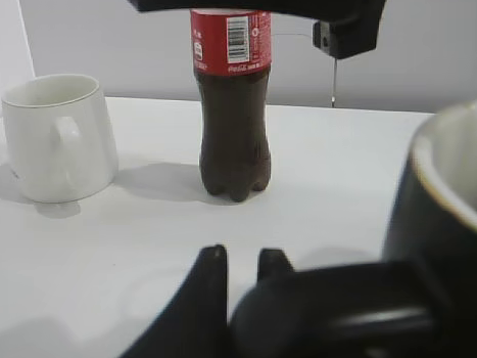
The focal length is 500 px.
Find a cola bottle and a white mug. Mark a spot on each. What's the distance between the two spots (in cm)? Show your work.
Cola bottle: pixel (235, 104), depth ≈ 39.4 cm
White mug: pixel (59, 137), depth ≈ 40.1 cm
Offset across the image ≈ 14.2 cm
Depth offset = 40.1 - 39.4 = 0.7 cm
Total distance = √(offset across the image² + depth offset²) = √(14.2² + 0.7²) = 14.2 cm
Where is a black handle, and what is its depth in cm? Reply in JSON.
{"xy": [332, 313], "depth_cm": 6.8}
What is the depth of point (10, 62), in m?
0.64
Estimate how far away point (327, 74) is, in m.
0.64
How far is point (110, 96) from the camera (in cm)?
69.0
